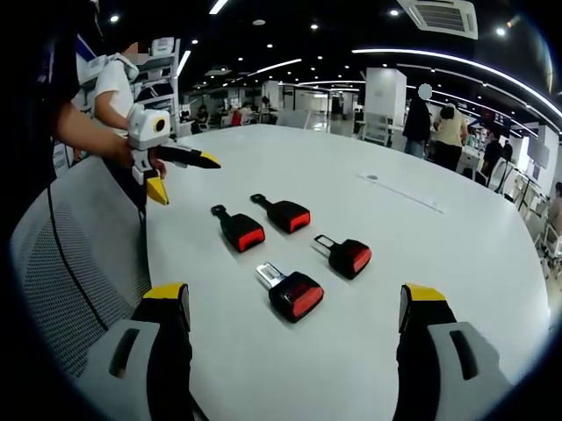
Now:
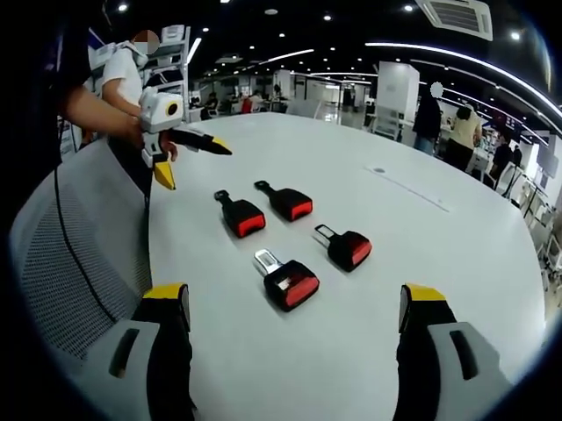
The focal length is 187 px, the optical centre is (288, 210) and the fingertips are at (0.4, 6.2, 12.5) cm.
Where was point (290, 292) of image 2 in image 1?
[296, 303]
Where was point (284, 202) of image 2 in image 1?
[282, 214]
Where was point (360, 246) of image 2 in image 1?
[360, 254]
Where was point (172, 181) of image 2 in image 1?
[165, 196]
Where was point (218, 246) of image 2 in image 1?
[218, 262]
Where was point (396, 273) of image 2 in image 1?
[396, 277]
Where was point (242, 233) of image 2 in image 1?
[243, 248]
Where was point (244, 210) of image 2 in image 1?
[242, 224]
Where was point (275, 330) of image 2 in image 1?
[281, 341]
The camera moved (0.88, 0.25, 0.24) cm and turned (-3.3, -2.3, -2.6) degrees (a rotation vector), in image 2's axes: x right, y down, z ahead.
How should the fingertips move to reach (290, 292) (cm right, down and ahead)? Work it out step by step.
In image 1: (296, 303)
Lens distortion: small
Without the rotation = (296, 303) rotated by (3.3, 2.3, 2.6) degrees = (299, 291)
Shift in x = 299 - 290 = 9 px, too small to triangulate
Estimated depth: about 18.4 cm
Right of the camera: about 0.3 cm
Down from the camera: about 8.7 cm
Offset = (right, down, depth) - fingertips = (0.3, 8.7, 18.4) - (0.4, 6.2, 12.5) = (-0.1, 2.5, 5.9) cm
Between the fingers? no
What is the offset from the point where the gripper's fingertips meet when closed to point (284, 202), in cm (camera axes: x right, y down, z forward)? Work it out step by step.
In image 1: (282, 214)
Lens distortion: small
Without the rotation = (282, 214) rotated by (3.3, 2.3, 2.6) degrees = (290, 203)
Shift in x = 290 - 284 = 6 px, too small to triangulate
Estimated depth: about 32.3 cm
Right of the camera: about -0.5 cm
Down from the camera: about -1.4 cm
Offset = (right, down, depth) - fingertips = (-0.5, -1.4, 32.3) - (0.4, 6.2, 12.5) = (-0.9, -7.6, 19.8) cm
Between the fingers? no
